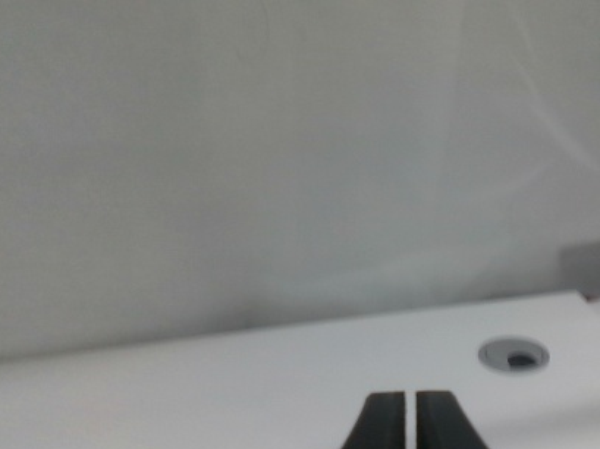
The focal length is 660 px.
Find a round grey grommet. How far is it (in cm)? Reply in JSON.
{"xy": [511, 354], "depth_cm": 54.2}
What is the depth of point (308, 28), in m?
0.526
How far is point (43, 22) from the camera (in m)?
0.475
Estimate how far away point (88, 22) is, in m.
0.482
